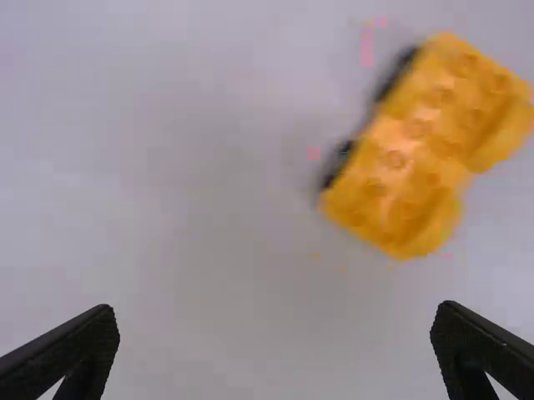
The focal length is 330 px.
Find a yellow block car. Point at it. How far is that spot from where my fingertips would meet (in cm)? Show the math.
Where the fingertips would meet: at (275, 321), depth: about 9.5 cm
Yellow block car: at (417, 149), depth: about 14.6 cm
Ahead = object depth - fingertip depth = 14.6 - 9.5 = 5.1 cm
Right of the fingertips: about 6.4 cm
Down from the fingertips: about -5.9 cm
Distance = sqrt(ahead^2 + right^2 + down^2) = sqrt(5.1^2 + 6.4^2 + (-5.9)^2) = 10.1 cm
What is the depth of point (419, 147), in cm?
14.6
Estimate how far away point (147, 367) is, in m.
0.21
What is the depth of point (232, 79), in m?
0.17
